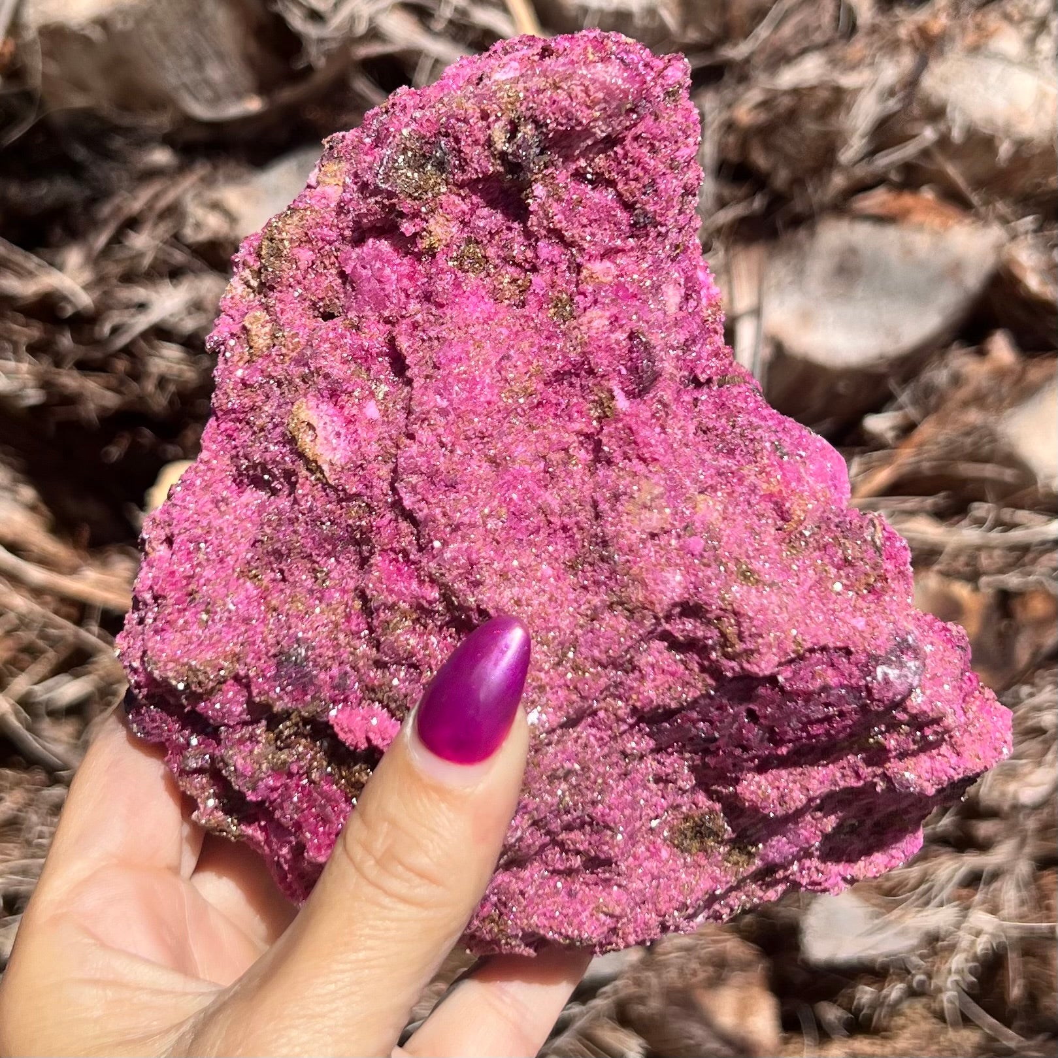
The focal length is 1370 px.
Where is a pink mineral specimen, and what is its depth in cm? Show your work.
Pixel: (546, 502)
Edge pixels: (324, 159), (768, 895)
Span in pixels = √((768 − 324)² + (895 − 159)²) = 860 px
Actual span ≈ 11.3 cm
Depth = focal length × actual span / span in pixels = 1370 × 11.3 / 860 = 18.0 cm
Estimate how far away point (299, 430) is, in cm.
18.0
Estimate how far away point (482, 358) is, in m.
0.179
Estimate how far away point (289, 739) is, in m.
0.184
